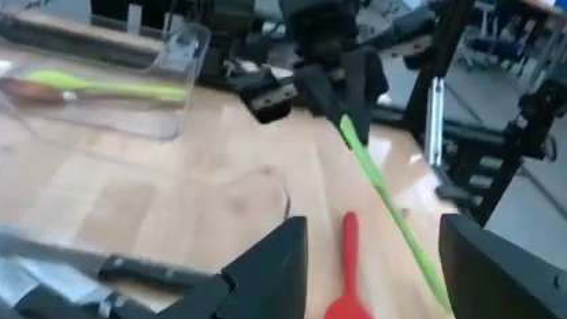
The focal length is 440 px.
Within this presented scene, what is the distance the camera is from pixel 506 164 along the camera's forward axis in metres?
0.772

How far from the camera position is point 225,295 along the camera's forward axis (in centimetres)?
6.8

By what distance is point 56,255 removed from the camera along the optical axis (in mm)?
345

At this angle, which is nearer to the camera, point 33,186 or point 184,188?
point 33,186

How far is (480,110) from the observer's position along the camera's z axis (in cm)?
343.5

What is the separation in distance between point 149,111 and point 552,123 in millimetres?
672

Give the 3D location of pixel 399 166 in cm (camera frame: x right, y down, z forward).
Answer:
(16.7, 1.0, 62.4)

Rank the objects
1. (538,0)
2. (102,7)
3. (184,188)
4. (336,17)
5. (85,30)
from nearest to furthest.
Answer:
(336,17) → (184,188) → (85,30) → (102,7) → (538,0)

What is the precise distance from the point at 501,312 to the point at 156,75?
0.621m

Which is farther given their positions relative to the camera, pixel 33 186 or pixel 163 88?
pixel 163 88

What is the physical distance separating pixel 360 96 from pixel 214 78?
40.3 centimetres

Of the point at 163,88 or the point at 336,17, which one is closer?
the point at 336,17

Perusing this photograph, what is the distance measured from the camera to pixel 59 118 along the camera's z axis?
1.722 feet

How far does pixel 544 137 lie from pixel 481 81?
3841mm

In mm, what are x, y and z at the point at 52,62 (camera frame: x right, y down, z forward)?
(-304, -130, 618)

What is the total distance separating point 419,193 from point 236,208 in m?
0.253

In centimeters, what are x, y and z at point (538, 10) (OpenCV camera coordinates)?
(261.7, -153.3, 425.5)

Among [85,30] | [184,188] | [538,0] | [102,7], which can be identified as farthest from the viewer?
[538,0]

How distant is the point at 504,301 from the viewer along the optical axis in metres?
0.071

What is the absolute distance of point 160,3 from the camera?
97.7 cm

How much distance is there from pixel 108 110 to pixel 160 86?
89 millimetres

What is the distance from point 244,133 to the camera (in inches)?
23.62

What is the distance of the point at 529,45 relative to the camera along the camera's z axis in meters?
4.387
